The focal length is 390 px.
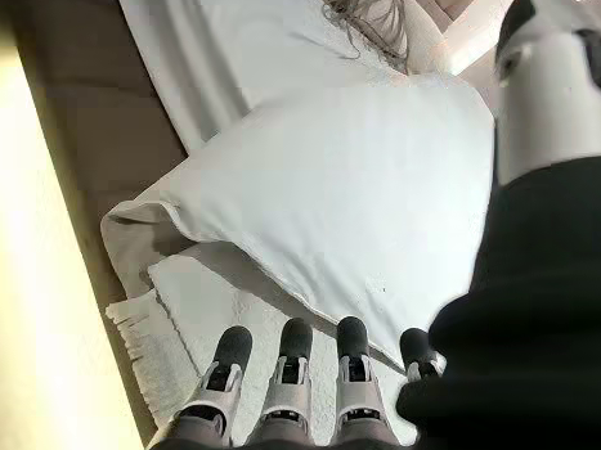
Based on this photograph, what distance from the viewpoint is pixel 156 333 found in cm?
51.6

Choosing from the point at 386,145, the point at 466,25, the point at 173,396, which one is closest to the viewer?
the point at 173,396

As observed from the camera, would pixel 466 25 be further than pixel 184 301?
Yes

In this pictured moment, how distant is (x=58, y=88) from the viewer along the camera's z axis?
650 mm

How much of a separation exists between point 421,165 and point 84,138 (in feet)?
1.851

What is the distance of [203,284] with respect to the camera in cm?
53.1

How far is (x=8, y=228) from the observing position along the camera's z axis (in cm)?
69.3

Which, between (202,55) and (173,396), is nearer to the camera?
(173,396)

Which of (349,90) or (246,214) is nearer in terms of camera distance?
(246,214)

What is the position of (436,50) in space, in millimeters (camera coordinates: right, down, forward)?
(625, -788, 1795)

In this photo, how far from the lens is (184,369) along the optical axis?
49.3 cm

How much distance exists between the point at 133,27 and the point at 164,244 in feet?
1.541

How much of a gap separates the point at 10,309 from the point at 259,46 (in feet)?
2.023

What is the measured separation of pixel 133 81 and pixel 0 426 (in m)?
0.572

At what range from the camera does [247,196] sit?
49.8 centimetres

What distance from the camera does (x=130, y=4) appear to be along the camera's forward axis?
2.542 feet

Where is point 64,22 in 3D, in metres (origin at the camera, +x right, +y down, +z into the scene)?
(-0.394, -0.341, 0.708)

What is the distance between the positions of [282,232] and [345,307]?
12.3 cm

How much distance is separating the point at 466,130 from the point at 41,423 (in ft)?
3.621

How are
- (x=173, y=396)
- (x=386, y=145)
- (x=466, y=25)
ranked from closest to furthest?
(x=173, y=396)
(x=386, y=145)
(x=466, y=25)

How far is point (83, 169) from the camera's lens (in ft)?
2.010

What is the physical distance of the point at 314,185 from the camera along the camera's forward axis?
53.5 centimetres

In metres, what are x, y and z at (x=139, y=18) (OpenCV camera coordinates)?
(-0.293, -0.380, 0.768)
